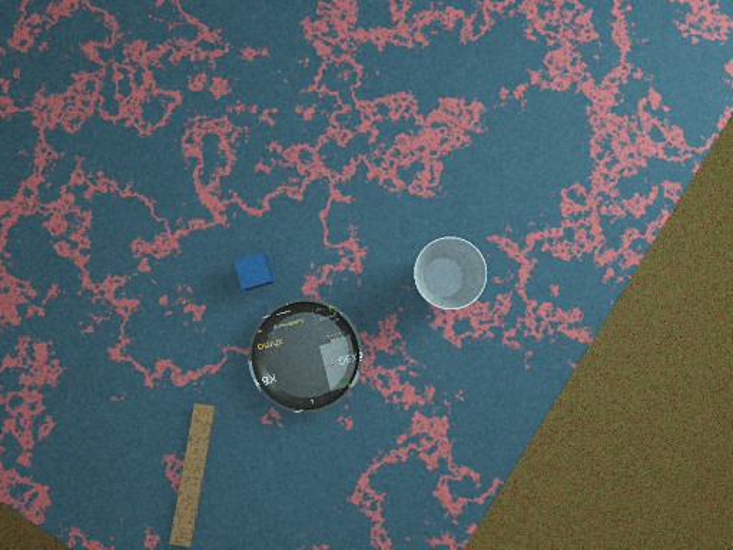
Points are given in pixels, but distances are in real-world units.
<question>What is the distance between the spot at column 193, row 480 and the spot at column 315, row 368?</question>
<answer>19.5 cm</answer>
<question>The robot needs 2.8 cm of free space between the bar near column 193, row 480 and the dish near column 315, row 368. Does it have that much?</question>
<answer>Yes</answer>
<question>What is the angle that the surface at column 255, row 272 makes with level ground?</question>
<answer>0°</answer>
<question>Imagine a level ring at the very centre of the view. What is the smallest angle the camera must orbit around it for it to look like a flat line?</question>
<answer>86°</answer>
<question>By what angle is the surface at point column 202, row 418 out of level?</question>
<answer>0°</answer>
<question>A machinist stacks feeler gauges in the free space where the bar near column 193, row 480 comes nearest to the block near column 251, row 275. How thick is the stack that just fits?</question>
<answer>14.3 cm</answer>
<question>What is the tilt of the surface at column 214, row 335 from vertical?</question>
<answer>90°</answer>
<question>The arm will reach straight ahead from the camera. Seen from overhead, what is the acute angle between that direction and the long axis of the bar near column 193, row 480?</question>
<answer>10°</answer>
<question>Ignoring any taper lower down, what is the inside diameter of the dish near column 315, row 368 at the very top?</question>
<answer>12.8 cm</answer>
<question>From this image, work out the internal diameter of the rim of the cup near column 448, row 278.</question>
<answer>7.8 cm</answer>
